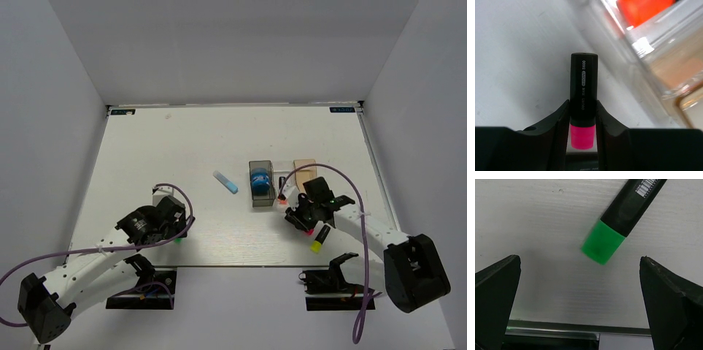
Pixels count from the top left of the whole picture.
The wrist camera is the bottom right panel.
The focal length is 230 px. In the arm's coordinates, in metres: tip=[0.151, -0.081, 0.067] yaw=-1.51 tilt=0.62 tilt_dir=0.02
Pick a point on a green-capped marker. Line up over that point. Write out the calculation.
Green-capped marker: at (633, 204)
Going straight down, the gripper lands at: (579, 236)
Error right in the picture: about 0.042 m
Error up in the picture: about 0.031 m
Picture right, in the arm's axes = (cos(yaw), sin(yaw)) = (cos(-1.51), sin(-1.51)) = (0.061, -0.998)
Picture up, in the arm's axes = (-sin(yaw), cos(yaw)) = (0.998, 0.061)
Move = error right * picture right + error up * picture up = 0.042 * (0.061, -0.998) + 0.031 * (0.998, 0.061) = (0.034, -0.040) m
Target = tip + move = (0.151, -0.081) + (0.034, -0.040) = (0.185, -0.121) m
Length of the move = sqrt(0.034^2 + (-0.040)^2) = 0.052 m
Lined up already (within 0.02 m)? 0.052 >= 0.02, so no
